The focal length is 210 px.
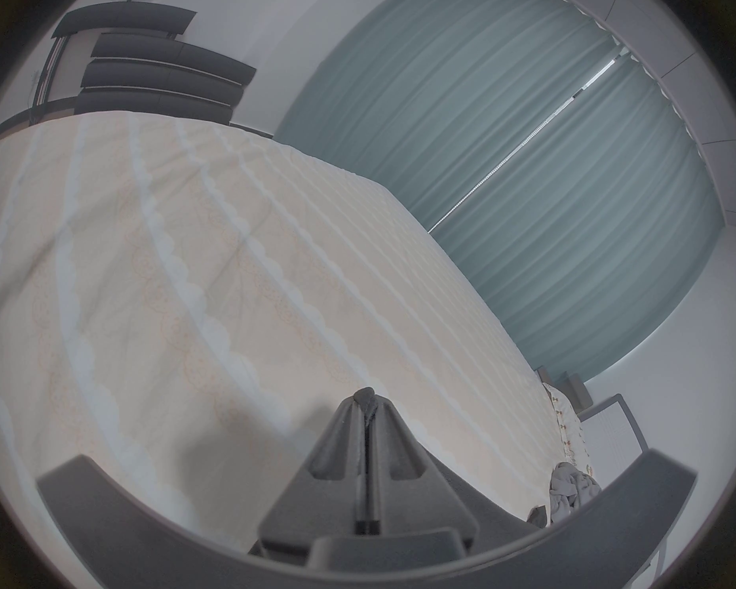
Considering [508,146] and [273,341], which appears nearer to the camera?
[273,341]

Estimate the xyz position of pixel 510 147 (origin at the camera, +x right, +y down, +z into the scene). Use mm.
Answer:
(895, -917, 950)

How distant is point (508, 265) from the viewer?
3.820 ft

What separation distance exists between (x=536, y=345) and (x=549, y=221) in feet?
2.852

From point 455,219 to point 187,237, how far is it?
138.1cm

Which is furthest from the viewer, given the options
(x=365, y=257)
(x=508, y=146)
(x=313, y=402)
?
(x=508, y=146)

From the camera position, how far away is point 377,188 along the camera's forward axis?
0.827 meters

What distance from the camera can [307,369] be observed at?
139mm

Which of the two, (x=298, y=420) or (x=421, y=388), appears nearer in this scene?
(x=298, y=420)

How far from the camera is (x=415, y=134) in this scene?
45.95 inches

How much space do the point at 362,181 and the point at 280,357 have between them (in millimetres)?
761

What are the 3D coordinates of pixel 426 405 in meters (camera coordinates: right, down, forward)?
(0.064, 0.119, 0.201)

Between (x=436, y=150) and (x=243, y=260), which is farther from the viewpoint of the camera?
(x=436, y=150)

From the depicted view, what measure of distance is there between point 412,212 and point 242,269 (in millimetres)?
1355

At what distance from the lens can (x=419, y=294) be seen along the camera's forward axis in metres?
0.376

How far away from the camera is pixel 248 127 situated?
4.475ft

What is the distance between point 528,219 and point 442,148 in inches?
28.10

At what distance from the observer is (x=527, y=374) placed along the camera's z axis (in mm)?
736

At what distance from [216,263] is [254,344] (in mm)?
72

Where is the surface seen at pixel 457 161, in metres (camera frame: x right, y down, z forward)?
(0.582, -0.858, 1.117)

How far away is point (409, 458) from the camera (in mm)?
55

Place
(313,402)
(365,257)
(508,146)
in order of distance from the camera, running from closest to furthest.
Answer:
(313,402) < (365,257) < (508,146)

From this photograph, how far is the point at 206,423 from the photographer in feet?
0.251
